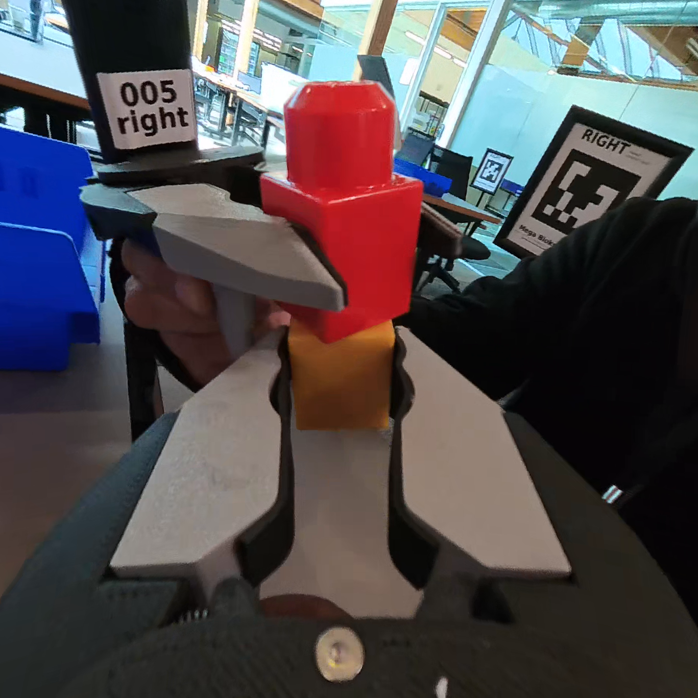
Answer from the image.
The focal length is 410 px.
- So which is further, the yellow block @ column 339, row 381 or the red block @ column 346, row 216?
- Probably the yellow block.
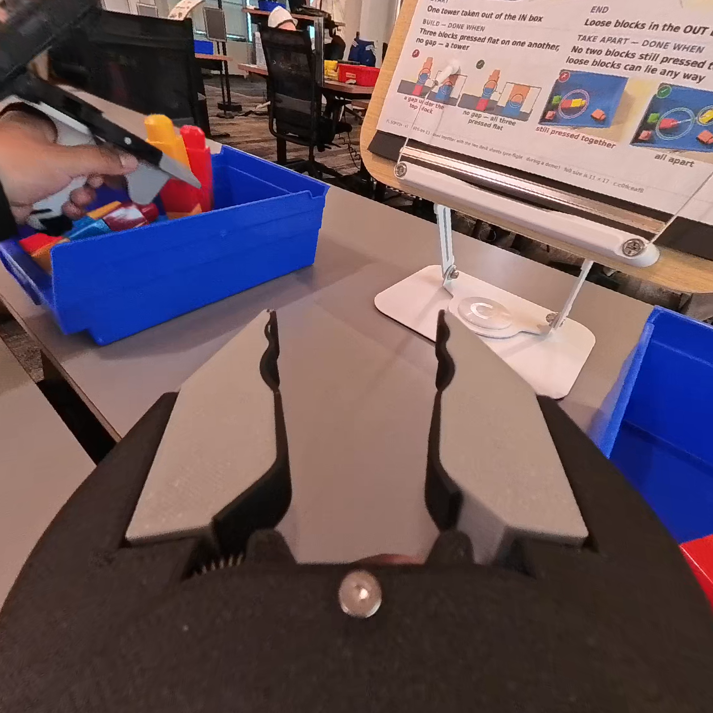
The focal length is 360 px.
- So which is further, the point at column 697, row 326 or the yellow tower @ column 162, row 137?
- Probably the yellow tower @ column 162, row 137.
